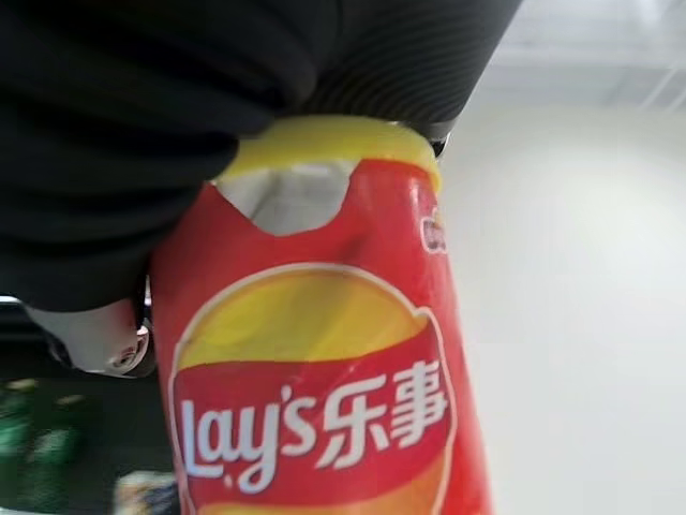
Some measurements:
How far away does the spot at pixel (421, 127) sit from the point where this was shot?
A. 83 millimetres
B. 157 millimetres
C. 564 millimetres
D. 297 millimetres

A

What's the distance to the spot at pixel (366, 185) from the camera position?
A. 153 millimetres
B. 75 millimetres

B

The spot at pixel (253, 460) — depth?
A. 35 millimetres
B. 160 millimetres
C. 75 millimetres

C

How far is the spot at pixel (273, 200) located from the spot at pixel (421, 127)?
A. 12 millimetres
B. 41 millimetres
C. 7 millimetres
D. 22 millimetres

B

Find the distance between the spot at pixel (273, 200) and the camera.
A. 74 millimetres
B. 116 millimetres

A

